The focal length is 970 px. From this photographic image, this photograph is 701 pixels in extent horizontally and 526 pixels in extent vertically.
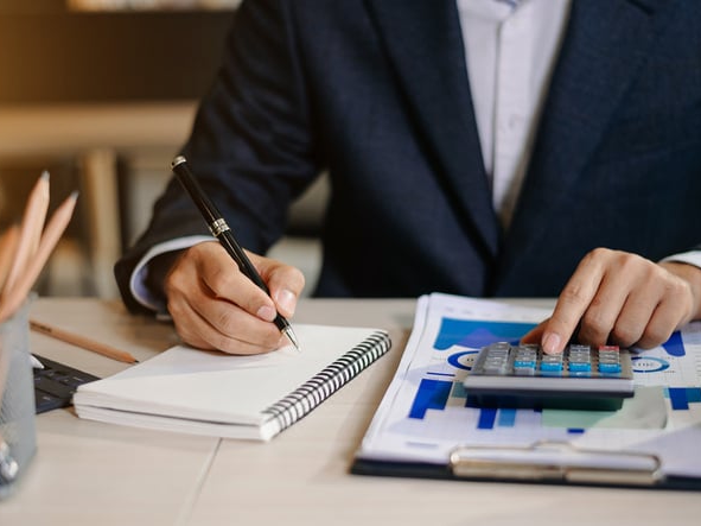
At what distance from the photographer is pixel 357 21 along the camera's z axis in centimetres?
126

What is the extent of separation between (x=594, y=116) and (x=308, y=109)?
38cm

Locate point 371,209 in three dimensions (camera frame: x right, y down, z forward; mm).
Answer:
(29, -71, 1291)

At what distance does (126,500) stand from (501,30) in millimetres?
828

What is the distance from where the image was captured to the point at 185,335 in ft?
2.99

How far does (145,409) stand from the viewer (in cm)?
75

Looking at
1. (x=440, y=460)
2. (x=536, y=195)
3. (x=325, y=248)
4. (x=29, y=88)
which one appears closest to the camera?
(x=440, y=460)

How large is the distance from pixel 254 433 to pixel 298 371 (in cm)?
11

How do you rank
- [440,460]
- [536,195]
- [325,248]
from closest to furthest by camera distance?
[440,460] → [536,195] → [325,248]

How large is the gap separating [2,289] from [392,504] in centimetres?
29

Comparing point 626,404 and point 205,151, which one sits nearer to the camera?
point 626,404

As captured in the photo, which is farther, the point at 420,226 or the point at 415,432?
the point at 420,226

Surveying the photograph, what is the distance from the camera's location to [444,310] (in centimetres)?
100

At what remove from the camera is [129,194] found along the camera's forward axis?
3124 millimetres

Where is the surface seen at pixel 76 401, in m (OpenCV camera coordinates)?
(-0.22, 0.11, 0.78)

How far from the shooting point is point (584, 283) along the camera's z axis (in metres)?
0.81

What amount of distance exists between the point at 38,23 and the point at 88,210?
73cm

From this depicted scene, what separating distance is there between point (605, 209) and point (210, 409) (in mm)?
703

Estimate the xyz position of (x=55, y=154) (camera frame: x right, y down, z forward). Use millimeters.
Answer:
(-871, -318, 2882)

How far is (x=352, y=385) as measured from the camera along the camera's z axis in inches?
32.6

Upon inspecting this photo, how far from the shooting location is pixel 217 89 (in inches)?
52.0

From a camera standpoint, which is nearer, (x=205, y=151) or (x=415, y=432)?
(x=415, y=432)

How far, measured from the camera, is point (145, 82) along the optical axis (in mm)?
3526
